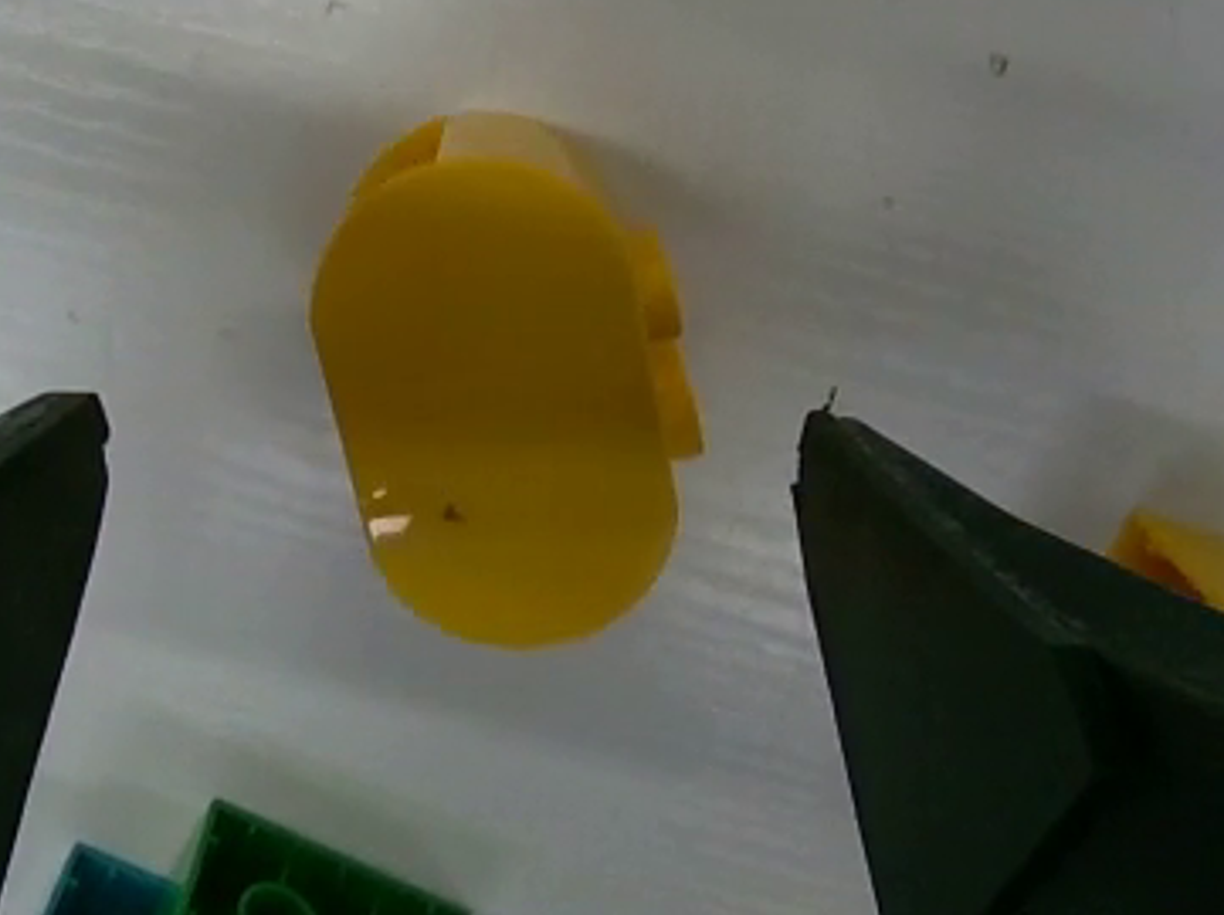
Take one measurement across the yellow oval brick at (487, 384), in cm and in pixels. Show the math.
True size: about 4.3 cm
Endpoints: (338, 425), (682, 332)
Size in pixels = sqrt((682 - 338)^2 + (425 - 332)^2) = 356 px
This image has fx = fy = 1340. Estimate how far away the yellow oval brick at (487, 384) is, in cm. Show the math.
Depth = focal length * true size / size in pixels = 1340 * 4.3 / 356 = 16.2 cm
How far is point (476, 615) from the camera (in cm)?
16.7
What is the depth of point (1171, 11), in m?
0.176
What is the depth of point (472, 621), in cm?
16.7
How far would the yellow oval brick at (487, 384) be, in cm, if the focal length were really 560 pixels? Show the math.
Depth = focal length * true size / size in pixels = 560 * 4.3 / 356 = 6.8 cm
